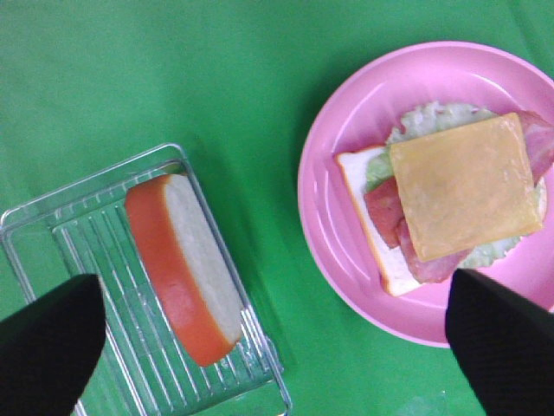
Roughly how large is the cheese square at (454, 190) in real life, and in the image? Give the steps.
True size ≈ 8.7 cm
Endpoints: (402, 204), (529, 170)
Size in the image = sqrt((529 - 402)^2 + (204 - 170)^2) = 131 px
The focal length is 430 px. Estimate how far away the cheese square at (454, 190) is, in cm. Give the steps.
Distance from the camera = focal length * true size / size in the image = 430 * 8.7 / 131 = 28.6 cm
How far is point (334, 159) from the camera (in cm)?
31.5
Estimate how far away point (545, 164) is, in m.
0.290
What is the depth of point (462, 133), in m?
0.294
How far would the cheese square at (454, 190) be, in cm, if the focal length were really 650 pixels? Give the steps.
Distance from the camera = focal length * true size / size in the image = 650 * 8.7 / 131 = 43.2 cm
